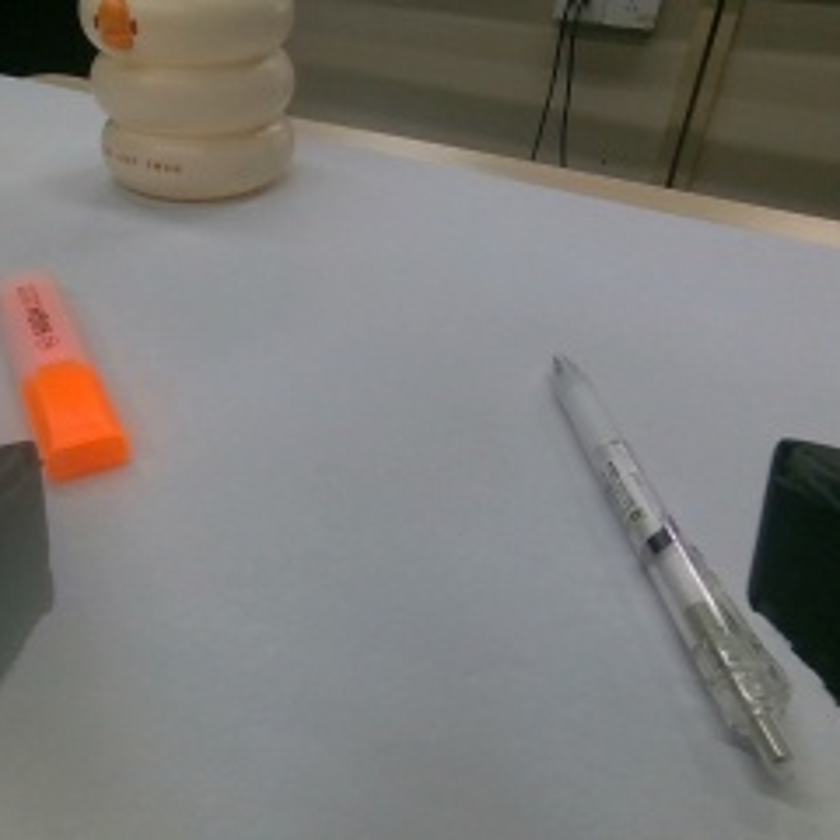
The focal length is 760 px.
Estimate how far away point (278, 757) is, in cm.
15.1
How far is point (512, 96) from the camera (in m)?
1.456
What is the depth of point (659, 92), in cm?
133.2
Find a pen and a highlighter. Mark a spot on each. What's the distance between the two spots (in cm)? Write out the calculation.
Pen: at (743, 673), depth ≈ 16.4 cm
Highlighter: at (82, 442), depth ≈ 21.1 cm
Offset across the image ≈ 16.6 cm
Depth offset = 21.1 - 16.4 = 4.7 cm
Total distance = √(offset across the image² + depth offset²) = √(16.6² + 4.7²) = 17.3 cm
